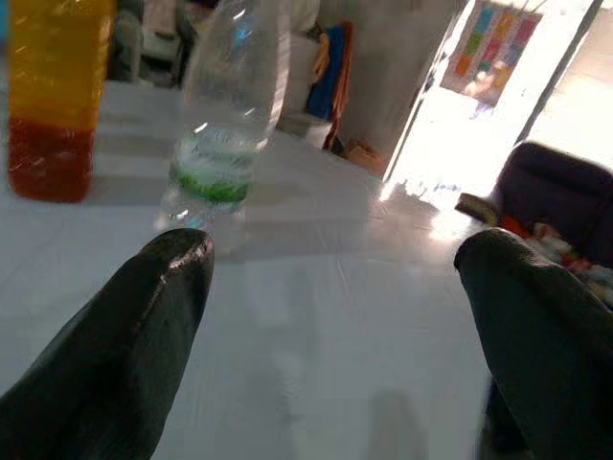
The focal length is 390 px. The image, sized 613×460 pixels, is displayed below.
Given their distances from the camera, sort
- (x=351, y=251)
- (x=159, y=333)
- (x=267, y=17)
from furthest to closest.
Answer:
(x=351, y=251) → (x=267, y=17) → (x=159, y=333)

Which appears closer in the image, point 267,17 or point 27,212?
point 267,17

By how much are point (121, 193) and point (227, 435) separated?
0.239 meters

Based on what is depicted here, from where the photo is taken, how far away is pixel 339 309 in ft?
0.956

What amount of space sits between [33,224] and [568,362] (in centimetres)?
30.4

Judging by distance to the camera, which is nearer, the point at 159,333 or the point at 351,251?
the point at 159,333

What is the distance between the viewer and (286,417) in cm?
19.3

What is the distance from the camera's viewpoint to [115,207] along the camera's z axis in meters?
0.313

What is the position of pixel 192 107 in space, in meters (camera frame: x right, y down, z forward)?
(-0.072, -0.075, 0.244)

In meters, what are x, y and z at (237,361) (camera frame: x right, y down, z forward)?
(-0.038, 0.076, 0.214)

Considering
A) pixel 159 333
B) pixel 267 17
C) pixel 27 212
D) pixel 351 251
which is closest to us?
pixel 159 333

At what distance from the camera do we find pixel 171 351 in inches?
2.84

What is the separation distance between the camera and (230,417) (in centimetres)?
18.2

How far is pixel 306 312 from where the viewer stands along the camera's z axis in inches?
10.79

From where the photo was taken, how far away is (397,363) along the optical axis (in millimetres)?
257

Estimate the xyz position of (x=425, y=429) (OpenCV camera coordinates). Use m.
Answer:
(0.068, 0.115, 0.213)

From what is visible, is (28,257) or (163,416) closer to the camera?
(163,416)

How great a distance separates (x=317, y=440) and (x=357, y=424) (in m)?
0.027

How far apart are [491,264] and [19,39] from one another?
0.295 metres

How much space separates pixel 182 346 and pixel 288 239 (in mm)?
290

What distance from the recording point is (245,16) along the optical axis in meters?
0.222

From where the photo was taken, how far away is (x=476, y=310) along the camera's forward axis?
9.2 cm

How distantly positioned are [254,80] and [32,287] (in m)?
0.173
